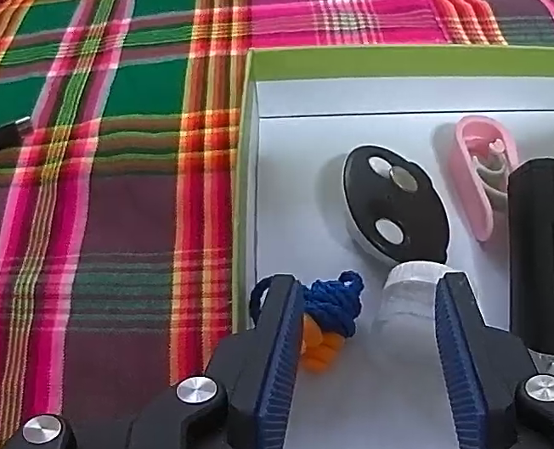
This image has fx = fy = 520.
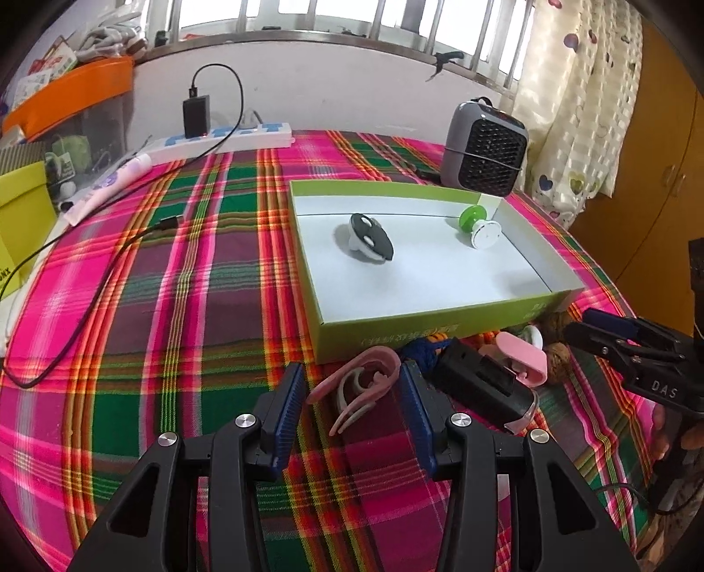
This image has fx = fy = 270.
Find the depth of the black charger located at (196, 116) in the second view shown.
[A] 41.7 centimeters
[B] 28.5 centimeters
B
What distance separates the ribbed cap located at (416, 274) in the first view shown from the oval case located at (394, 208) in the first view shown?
2.8 centimeters.
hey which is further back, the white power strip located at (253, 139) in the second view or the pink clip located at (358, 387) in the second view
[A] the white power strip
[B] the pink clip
A
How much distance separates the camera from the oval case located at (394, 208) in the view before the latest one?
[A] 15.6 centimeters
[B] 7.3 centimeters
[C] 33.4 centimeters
A
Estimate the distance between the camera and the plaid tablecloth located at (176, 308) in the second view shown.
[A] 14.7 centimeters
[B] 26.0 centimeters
A
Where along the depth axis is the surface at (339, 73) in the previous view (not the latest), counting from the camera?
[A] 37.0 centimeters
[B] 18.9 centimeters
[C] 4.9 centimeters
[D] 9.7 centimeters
B
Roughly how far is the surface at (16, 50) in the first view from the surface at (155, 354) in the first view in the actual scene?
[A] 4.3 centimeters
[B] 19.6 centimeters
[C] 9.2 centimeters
B
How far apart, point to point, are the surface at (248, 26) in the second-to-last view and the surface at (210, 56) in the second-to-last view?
2.9 centimeters.
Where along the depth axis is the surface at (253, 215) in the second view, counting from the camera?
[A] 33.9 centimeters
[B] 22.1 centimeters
B
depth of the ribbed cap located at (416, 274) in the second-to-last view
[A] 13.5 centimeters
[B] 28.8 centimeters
A
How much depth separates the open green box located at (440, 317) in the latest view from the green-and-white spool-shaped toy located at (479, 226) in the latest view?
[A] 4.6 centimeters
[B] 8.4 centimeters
B
